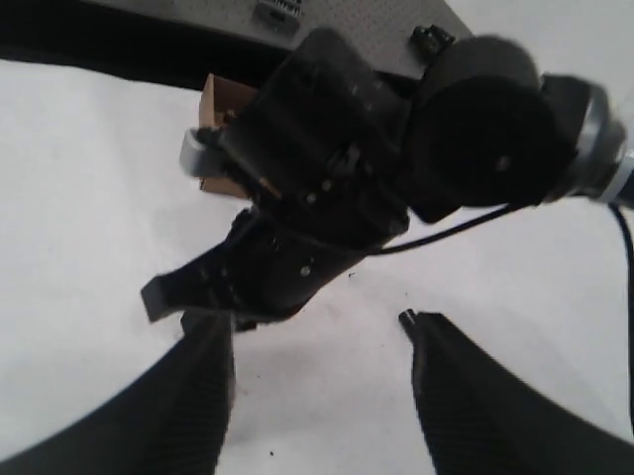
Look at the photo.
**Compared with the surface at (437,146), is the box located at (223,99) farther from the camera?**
Yep

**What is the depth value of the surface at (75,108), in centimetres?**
52.9 cm

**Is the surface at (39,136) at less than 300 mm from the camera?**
Nope

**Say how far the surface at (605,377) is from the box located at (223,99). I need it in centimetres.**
58.9 cm

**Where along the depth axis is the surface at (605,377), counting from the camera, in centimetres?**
60.8 cm

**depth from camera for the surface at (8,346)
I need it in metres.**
0.351 m

